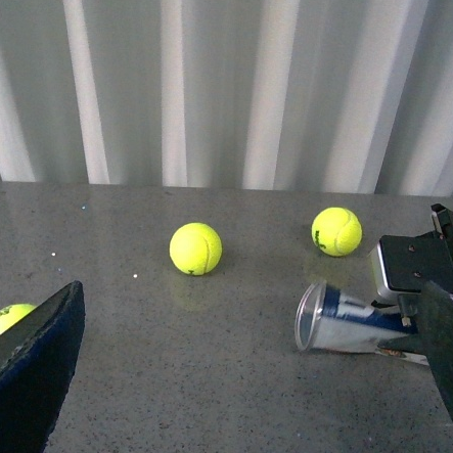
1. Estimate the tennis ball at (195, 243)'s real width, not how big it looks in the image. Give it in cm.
approx. 6.5 centimetres
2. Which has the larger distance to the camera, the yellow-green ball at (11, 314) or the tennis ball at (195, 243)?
the tennis ball
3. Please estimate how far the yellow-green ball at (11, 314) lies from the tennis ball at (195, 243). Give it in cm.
approx. 21.7 centimetres
